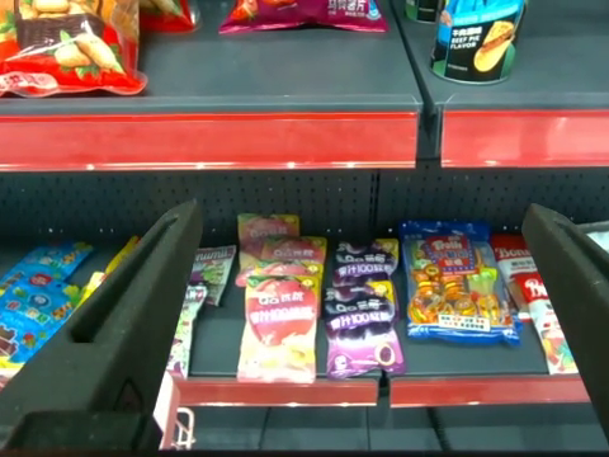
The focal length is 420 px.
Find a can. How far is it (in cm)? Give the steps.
Pixel: (480, 23)
Edges: (437, 30), (516, 46)
Apparent size = √((516 - 437)² + (46 - 30)²) = 81 px
True size ≈ 5.9 cm
Distance = focal length × true size / apparent size = 420 × 5.9 / 81 = 30.6 cm
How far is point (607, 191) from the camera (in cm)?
73.3
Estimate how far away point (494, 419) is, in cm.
94.6
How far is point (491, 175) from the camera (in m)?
0.700
